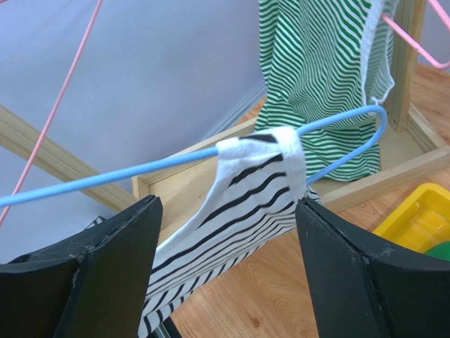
<question>To centre the striped cloth at (326, 36) in the shot, which way should the camera pan, left or right?</question>
<answer>Right</answer>
<question>Would turning the camera left reduce the error in centring the striped cloth at (326, 36)?</question>
<answer>No</answer>
<question>If the photo were a map with north at the top, would the dark strip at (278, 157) be south of the clothing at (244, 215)?</question>
<answer>No</answer>
